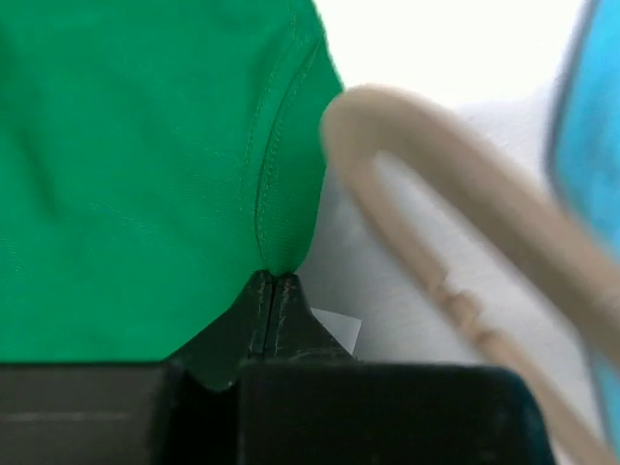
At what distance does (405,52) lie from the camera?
0.544ft

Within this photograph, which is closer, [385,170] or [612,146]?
[612,146]

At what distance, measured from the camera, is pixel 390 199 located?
180 millimetres

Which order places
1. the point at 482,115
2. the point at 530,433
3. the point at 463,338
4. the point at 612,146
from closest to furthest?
the point at 530,433 < the point at 612,146 < the point at 482,115 < the point at 463,338

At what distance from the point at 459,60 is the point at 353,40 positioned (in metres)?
0.038

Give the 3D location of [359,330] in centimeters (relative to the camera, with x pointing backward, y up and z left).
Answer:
(-19.6, -4.0, -2.0)

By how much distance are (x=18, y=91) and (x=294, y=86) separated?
0.340 ft

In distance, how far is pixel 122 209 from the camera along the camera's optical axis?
184 mm

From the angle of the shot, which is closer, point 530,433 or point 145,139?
point 530,433

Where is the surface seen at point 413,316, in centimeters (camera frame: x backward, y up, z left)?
(-19.3, -3.4, -4.2)

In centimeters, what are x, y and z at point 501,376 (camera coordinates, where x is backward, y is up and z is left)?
(-3.5, -1.1, -1.4)

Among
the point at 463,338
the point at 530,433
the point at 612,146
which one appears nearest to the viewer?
the point at 530,433

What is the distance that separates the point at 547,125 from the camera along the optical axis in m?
0.169

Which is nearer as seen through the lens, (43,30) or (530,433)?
(530,433)

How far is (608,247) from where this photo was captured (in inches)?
6.22

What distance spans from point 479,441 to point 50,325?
0.684 ft

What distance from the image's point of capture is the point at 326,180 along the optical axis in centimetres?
18.0

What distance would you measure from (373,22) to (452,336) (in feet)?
0.411

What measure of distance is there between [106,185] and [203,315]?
2.57 inches

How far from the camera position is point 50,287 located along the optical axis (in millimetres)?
193

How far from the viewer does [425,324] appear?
19.3 cm

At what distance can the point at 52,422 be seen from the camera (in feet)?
0.105
